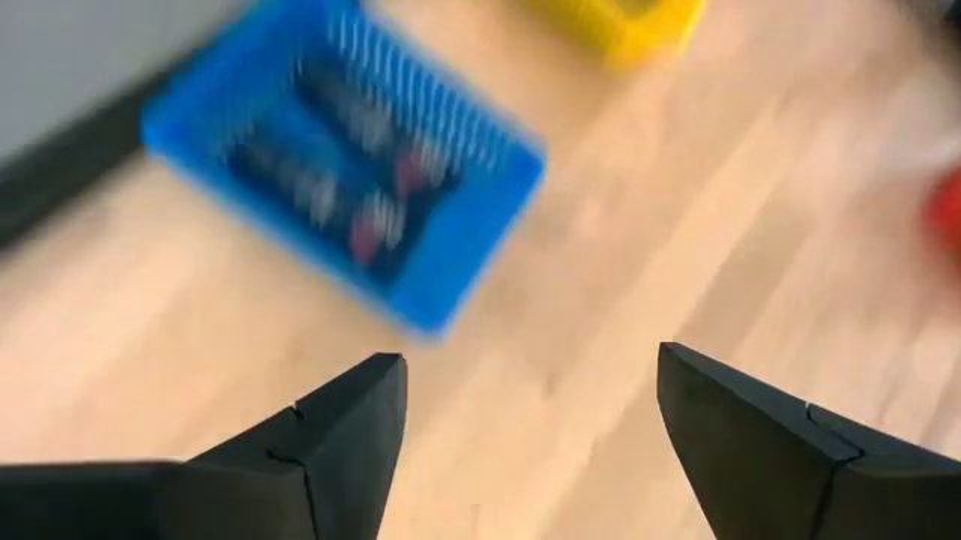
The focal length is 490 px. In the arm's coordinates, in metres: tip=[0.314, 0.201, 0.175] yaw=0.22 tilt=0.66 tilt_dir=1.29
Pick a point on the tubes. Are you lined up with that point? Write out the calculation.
Tubes: pixel (328, 197)
Where the gripper would land if it went straight down: (394, 375)
Gap right in the picture ≈ -0.042 m
Gap up in the picture ≈ 0.096 m
Picture right, in the arm's axes = (cos(yaw), sin(yaw)) = (cos(0.22), sin(0.22)) = (0.976, 0.218)
Picture up, in the arm's axes = (-sin(yaw), cos(yaw)) = (-0.218, 0.976)
Move = gap right × picture right + gap up × picture up = -0.042 × (0.976, 0.218) + 0.096 × (-0.218, 0.976) = (-0.062, 0.085) m
Goal = tip + move = (0.314, 0.201) + (-0.062, 0.085) = (0.252, 0.286) m
Length of the move = √((-0.062)² + 0.085²) = 0.105 m
Lined up (within 0.02 m)? 0.105 ≥ 0.02, so no
